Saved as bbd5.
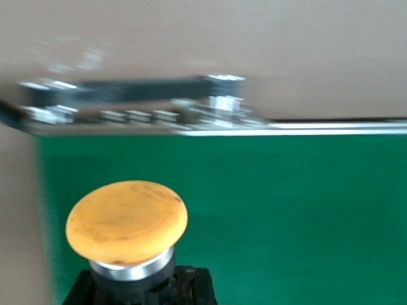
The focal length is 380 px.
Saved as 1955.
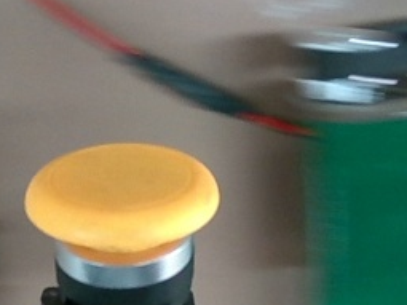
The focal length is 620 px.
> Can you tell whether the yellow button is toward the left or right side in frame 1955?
left
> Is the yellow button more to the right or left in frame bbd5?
left
